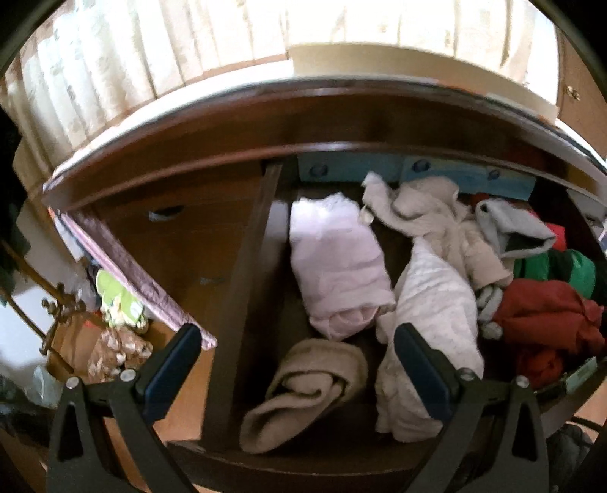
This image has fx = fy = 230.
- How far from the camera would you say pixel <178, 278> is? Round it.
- 0.32 m
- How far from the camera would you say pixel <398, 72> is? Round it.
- 0.10 m
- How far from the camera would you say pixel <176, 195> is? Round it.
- 0.20 m
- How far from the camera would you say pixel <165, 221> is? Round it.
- 0.23 m
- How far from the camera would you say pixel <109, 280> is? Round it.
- 0.64 m
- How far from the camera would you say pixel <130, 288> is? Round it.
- 0.34 m
